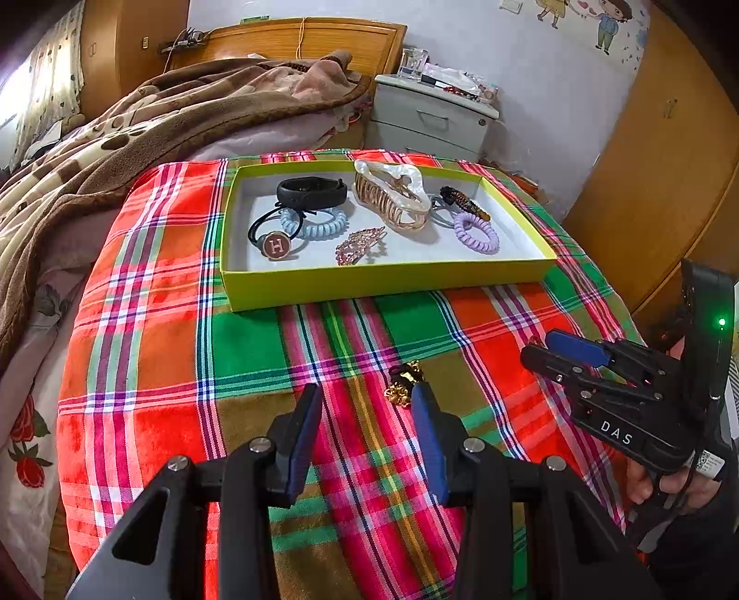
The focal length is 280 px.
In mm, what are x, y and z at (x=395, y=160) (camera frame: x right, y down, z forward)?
(39, -209, 335)

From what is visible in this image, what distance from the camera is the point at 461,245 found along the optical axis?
0.246 meters

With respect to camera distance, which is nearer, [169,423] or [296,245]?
[169,423]

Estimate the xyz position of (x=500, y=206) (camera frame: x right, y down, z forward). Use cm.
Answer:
(15.3, -12.6, 28.0)

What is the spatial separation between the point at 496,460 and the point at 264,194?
0.901 feet

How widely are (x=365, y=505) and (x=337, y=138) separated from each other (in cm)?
87.3

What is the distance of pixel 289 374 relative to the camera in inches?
5.85

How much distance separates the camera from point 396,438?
139mm

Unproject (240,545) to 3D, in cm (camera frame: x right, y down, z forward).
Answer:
(-2.6, 4.8, 4.1)

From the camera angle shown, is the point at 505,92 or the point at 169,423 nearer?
the point at 169,423

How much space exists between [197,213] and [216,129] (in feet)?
1.015

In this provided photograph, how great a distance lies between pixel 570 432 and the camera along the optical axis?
0.153 m

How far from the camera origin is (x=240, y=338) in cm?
15.6

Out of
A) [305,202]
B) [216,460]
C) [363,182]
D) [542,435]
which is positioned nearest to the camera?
[216,460]

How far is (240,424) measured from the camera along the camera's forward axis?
0.126 meters

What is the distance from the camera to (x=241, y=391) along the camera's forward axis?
137 mm

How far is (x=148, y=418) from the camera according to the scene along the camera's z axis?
0.368ft

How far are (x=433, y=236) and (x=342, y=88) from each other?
0.714 m

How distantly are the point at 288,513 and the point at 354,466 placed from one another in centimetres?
4.1

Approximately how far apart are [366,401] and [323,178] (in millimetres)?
210

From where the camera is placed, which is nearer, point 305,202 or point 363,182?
point 305,202

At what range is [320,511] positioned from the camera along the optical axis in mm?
109

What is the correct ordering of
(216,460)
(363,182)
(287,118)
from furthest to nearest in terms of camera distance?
(287,118) → (363,182) → (216,460)
